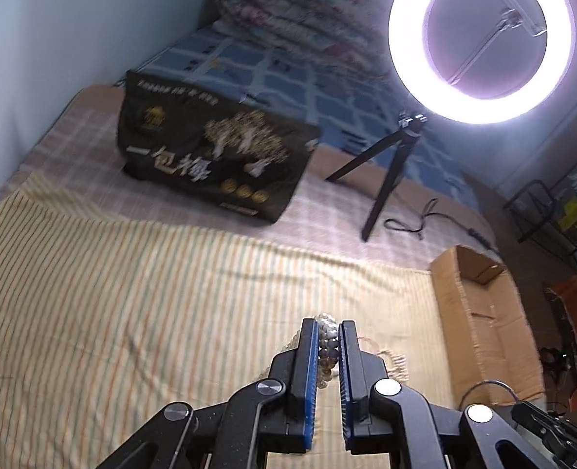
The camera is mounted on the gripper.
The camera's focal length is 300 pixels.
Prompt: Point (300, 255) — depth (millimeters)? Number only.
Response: 377

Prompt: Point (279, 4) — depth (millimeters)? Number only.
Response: 804

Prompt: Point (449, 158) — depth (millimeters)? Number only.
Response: 937

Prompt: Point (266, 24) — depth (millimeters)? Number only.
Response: 856

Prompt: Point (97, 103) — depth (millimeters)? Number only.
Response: 414

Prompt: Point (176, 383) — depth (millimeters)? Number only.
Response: 235

